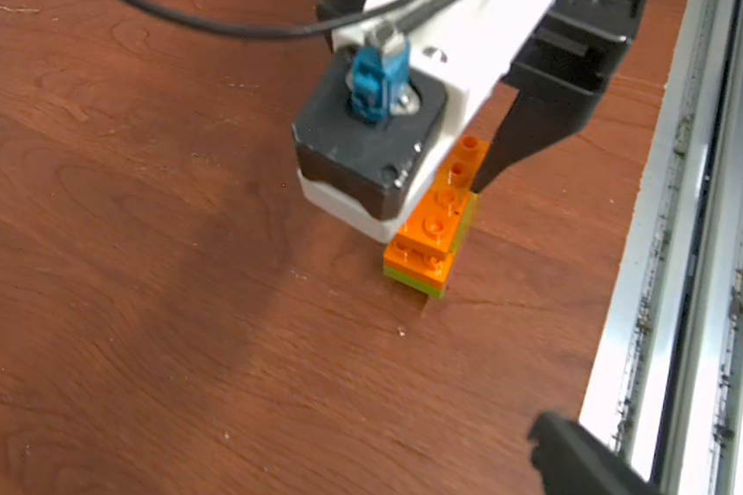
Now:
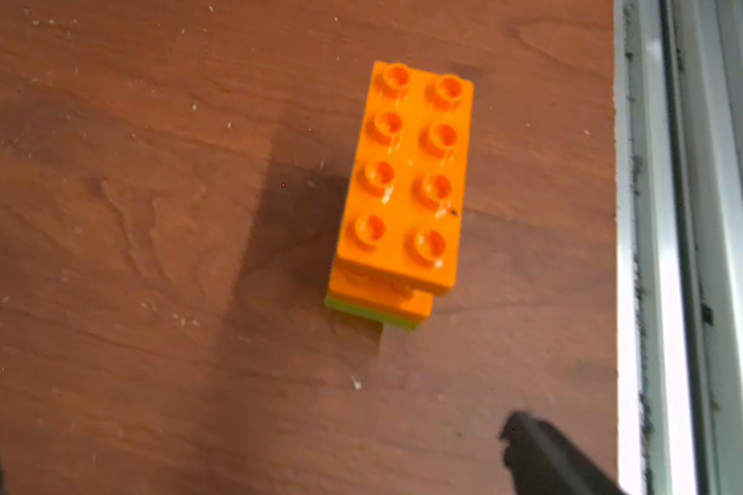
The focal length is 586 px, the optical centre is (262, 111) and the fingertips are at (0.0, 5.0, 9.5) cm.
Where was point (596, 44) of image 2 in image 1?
[636, 139]
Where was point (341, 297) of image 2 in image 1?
[391, 265]
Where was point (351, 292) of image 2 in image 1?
[397, 261]
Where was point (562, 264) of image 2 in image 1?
[567, 287]
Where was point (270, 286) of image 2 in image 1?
[354, 264]
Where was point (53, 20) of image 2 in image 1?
[243, 84]
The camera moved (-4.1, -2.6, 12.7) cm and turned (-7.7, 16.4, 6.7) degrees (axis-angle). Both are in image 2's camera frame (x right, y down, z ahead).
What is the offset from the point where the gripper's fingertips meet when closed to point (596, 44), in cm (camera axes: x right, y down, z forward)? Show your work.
In image 1: (636, 139)
Lens distortion: small
Without the rotation = (636, 139) rotated by (7.7, -16.4, -6.7) degrees = (430, 31)
Parallax in x = 430 - 596 = -166 px
Pixels from centre = 430 - 262 = 168 px
Depth = (focal length × move right - pixels from centre × move ahead) / parallax = (586 × (-4.1) - 168 × 12.7) / (-166) = (-2402.6 - 2133.6) / (-166) = -4536.2 / (-166) = 27.3 cm
Right of the camera ≈ 15.6 cm
Down from the camera ≈ -2.9 cm
Offset = (right, down, depth) - fingertips = (15.6, -2.9, 27.3) - (0.0, 5.0, 9.5) = (15.6, -7.9, 17.8) cm
Is that point where the fingertips would close? no
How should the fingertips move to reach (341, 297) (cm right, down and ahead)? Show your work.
In image 1: (391, 265)
Lens distortion: small
Without the rotation = (391, 265) rotated by (7.7, -16.4, -6.7) degrees = (232, 175)
Parallax in y = 175 - 297 = -122 px
Pixels from centre = 175 - 111 = 64 px
Depth = (focal length × move down - pixels from centre × move ahead) / parallax = (586 × (-2.6) - 64 × 12.7) / (-122) = (-1523.6 - 812.8) / (-122) = -2336.4 / (-122) = 19.2 cm
Right of the camera ≈ 2.6 cm
Down from the camera ≈ 5.7 cm
Offset = (right, down, depth) - fingertips = (2.6, 5.7, 19.2) - (0.0, 5.0, 9.5) = (2.6, 0.7, 9.7) cm
Is that point where the fingertips would close? no
